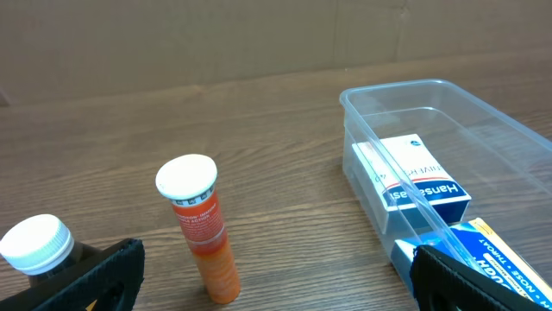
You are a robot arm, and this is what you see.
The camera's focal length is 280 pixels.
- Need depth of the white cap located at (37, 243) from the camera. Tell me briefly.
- Close to 157 millimeters.
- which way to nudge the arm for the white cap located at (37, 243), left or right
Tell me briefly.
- From what I can see, left.
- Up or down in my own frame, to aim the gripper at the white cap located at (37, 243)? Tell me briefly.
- It's down.
